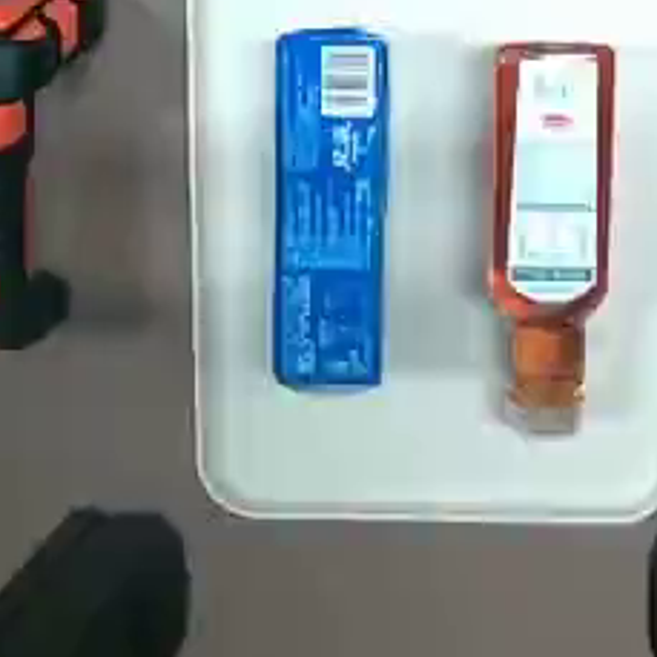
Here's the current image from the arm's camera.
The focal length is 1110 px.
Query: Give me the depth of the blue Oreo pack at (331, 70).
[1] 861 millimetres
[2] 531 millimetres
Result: 2
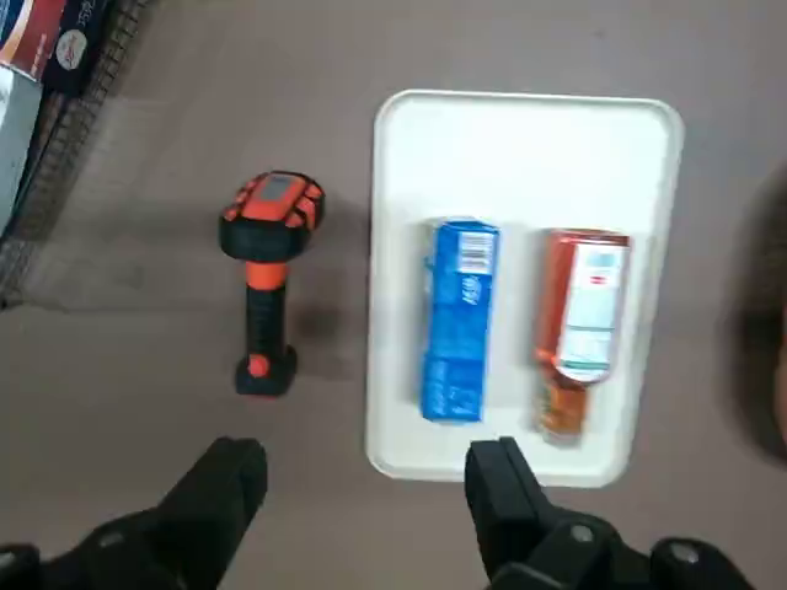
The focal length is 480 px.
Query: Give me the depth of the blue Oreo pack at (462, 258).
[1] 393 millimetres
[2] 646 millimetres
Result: 1
